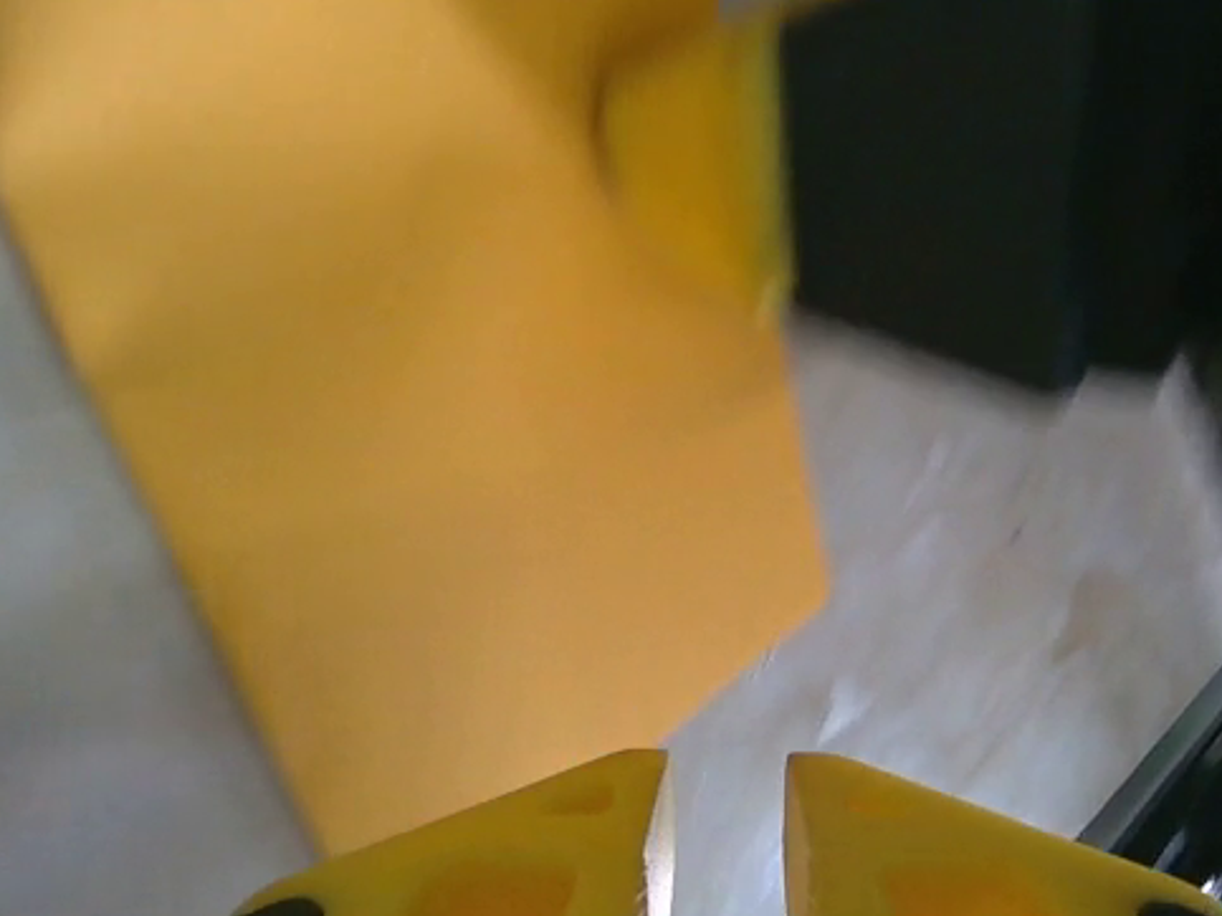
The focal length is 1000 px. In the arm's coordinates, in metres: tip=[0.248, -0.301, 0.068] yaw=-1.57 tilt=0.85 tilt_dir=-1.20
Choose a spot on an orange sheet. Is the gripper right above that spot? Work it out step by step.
Orange sheet: at (466, 466)
Where the gripper would land: (422, 639)
Error right in the image ~ 0.007 m
Error up in the image ~ 0.022 m
Image right, in the arm's axes = (cos(yaw), sin(yaw)) = (cos(-1.57), sin(-1.57)) = (0.001, -1.000)
Image up, in the arm's axes = (-sin(yaw), cos(yaw)) = (1.000, 0.001)
Move = error right * image right + error up * image up = 0.007 * (0.001, -1.000) + 0.022 * (1.000, 0.001) = (0.022, -0.007) m
New position = tip + move = (0.248, -0.301) + (0.022, -0.007) = (0.270, -0.308) m
Distance to move = sqrt(0.022**2 + (-0.007)**2) = 0.023 m
Lined up (within 0.02 m)? 0.023 >= 0.02, so no
